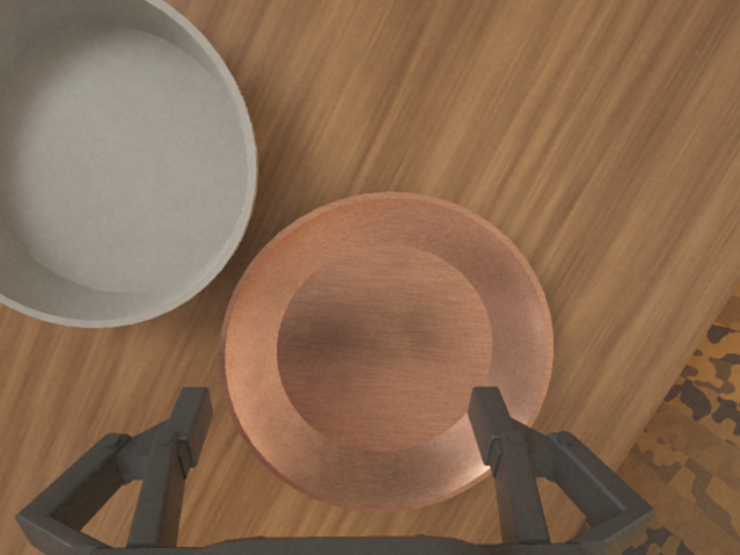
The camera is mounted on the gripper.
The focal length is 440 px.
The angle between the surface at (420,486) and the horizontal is 33°.
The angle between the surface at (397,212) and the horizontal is 33°.
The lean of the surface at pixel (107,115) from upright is 90°.
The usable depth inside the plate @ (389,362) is 1.2 cm.
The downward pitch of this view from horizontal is 78°.
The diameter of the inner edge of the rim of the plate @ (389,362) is 13.3 cm.
